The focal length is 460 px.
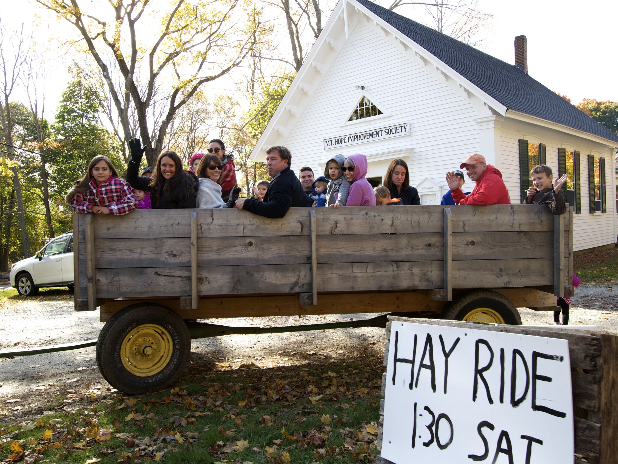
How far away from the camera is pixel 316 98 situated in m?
16.7

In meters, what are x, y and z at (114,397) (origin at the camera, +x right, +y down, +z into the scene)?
(-1.73, 1.47, 4.13)

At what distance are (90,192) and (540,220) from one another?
3903mm

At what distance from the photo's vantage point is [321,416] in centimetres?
353

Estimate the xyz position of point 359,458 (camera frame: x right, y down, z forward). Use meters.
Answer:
(0.32, 1.43, 2.93)

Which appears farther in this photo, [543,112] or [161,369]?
[543,112]

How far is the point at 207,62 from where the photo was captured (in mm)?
19020

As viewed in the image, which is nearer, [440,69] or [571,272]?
[571,272]

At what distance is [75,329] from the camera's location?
7.73 meters

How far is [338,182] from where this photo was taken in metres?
5.40

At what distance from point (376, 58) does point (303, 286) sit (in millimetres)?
12861

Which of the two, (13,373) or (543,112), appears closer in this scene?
(13,373)

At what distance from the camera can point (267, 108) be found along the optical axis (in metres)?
27.1

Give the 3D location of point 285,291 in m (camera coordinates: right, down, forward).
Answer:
(-0.20, 0.50, 3.88)

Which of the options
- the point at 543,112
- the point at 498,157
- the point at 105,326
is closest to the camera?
the point at 105,326

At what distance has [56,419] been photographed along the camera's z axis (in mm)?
3679

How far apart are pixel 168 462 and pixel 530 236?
3423mm

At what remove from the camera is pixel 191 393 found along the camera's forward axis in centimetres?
419

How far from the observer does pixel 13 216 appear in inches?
1339

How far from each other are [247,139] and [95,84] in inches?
451

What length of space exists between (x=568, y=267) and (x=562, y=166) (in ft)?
44.5

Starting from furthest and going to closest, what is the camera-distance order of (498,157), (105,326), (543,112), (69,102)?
(69,102) → (543,112) → (498,157) → (105,326)

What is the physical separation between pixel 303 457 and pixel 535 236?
2763 millimetres
